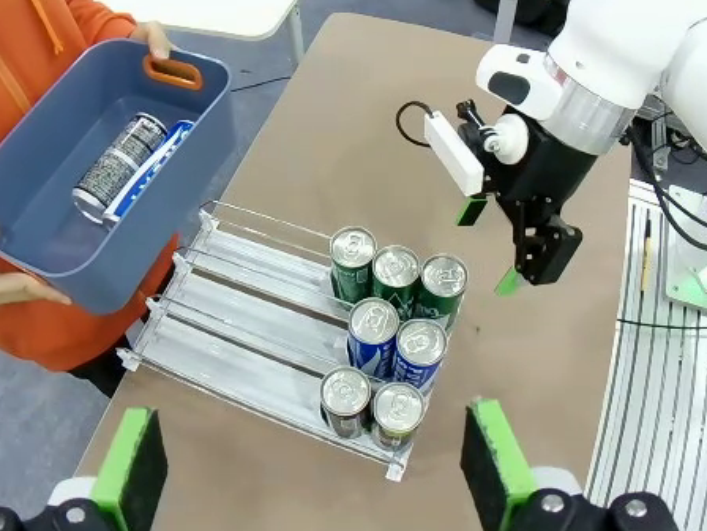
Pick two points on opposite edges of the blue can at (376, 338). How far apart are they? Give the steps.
True span ≈ 4.8 cm
Edges: (348, 334), (395, 341)
Span in pixels = sqrt((395 - 348)^2 + (341 - 334)^2) = 48 px
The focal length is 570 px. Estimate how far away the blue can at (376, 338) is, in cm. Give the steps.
Depth = focal length * true span / span in pixels = 570 * 4.8 / 48 = 57.0 cm
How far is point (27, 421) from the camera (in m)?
1.564
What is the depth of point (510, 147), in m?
0.415
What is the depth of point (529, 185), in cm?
43.2
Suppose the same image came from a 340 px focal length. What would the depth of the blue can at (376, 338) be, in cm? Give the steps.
Depth = focal length * true span / span in pixels = 340 * 4.8 / 48 = 34.0 cm
